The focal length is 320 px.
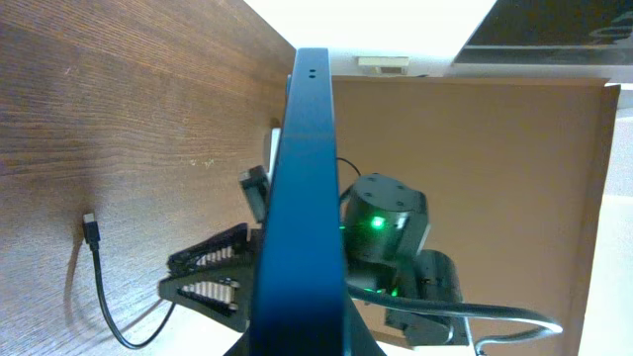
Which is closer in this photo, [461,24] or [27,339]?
[27,339]

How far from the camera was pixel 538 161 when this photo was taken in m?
0.903

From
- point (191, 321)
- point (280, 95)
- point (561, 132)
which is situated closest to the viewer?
point (191, 321)

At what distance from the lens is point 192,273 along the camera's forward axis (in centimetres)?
26.0

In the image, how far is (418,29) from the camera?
1.929ft

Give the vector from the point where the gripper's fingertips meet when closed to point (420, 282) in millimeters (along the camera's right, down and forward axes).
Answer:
(97, 62, 201)

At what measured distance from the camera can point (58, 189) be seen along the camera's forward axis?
252mm

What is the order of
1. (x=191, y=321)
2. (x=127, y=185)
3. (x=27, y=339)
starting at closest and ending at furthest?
(x=27, y=339), (x=127, y=185), (x=191, y=321)

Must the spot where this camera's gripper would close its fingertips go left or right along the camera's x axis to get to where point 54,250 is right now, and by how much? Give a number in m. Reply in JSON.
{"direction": "left", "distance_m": 0.208}

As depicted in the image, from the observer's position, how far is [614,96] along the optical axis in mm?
874

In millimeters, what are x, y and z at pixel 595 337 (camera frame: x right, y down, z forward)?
(919, 525, 1050)

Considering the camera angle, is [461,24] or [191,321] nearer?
[191,321]

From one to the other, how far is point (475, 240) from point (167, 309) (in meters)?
0.847

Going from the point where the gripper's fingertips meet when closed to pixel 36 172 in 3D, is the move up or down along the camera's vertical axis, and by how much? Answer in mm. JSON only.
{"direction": "up", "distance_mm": 38}

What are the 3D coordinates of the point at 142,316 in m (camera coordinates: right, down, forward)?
(-0.193, 0.154, 0.353)

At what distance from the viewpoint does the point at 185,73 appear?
1.266ft

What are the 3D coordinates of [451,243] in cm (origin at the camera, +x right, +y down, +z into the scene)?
(39.9, 19.4, 95.2)

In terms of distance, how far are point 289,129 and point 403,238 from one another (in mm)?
211

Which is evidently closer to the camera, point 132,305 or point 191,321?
point 132,305

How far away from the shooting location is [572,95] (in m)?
0.891

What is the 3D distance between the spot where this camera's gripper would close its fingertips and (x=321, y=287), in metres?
0.036

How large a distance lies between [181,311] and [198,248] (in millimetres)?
171

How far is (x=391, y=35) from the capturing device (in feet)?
2.068

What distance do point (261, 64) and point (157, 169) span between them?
1.035 ft

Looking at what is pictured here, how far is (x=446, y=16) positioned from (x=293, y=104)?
0.538 meters

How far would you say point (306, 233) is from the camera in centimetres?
6.9

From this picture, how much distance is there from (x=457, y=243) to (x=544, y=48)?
1.832ft
